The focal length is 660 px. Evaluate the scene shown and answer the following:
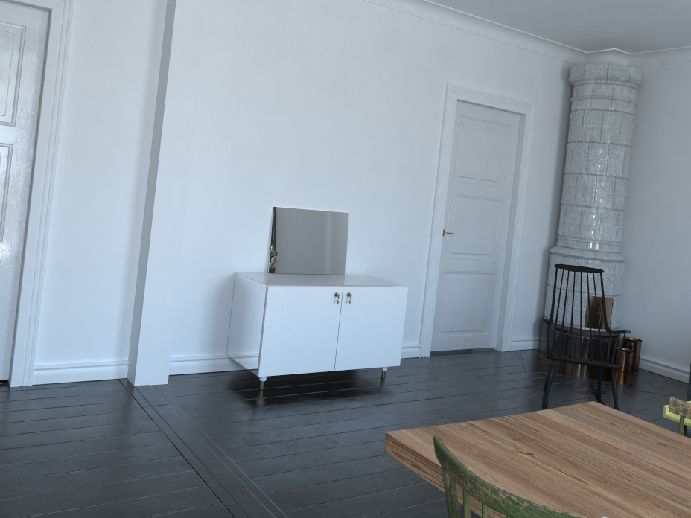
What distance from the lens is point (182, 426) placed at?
385 centimetres

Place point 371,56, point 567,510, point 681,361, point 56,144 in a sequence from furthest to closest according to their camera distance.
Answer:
point 681,361 > point 371,56 > point 56,144 > point 567,510

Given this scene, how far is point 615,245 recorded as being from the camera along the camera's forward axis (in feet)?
20.8

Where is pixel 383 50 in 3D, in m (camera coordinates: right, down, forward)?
(0.31, -1.74, 5.33)

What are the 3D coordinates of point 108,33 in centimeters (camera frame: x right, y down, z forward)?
(-155, -147, 416)

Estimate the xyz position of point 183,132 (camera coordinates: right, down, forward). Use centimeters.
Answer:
(-108, -84, 434)

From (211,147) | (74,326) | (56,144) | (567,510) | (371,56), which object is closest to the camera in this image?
(567,510)

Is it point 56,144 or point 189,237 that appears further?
point 189,237

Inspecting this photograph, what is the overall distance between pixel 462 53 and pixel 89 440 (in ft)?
14.2

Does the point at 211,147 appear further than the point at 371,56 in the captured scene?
No

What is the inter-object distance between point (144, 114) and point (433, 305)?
3031mm

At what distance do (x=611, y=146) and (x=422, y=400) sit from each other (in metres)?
3.22

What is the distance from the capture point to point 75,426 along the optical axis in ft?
12.1

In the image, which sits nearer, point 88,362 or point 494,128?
point 88,362

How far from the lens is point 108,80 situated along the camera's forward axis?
421 centimetres

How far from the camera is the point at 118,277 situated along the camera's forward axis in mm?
4466

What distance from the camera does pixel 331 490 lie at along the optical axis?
10.7 ft

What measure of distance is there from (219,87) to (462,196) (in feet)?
8.45

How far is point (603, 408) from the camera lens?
2.53m

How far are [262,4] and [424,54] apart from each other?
1573 mm

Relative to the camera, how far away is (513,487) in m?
1.77

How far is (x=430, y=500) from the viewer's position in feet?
10.8

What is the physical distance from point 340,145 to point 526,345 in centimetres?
301
